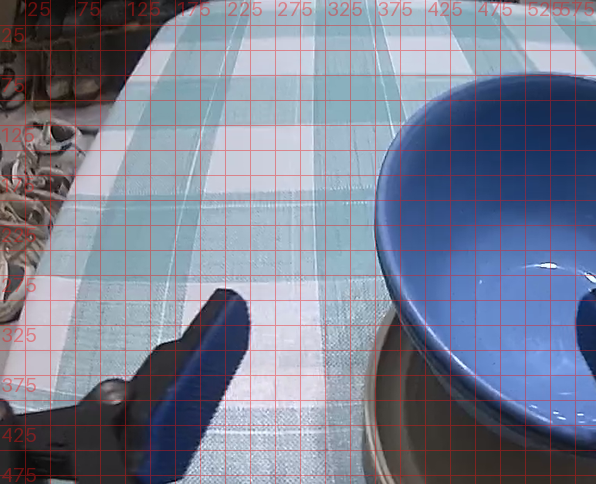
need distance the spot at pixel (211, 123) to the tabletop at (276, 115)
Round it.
5 cm
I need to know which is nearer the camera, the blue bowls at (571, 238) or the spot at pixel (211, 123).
the blue bowls at (571, 238)
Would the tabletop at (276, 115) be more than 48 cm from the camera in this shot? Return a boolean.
false
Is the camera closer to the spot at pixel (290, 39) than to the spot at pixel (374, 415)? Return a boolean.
false
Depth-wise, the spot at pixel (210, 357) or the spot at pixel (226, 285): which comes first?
the spot at pixel (210, 357)
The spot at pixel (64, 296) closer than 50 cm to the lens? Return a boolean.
true
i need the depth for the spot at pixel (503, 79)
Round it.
18 cm
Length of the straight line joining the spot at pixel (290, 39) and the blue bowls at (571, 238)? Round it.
36 cm
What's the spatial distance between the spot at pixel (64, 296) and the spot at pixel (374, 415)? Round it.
20 cm
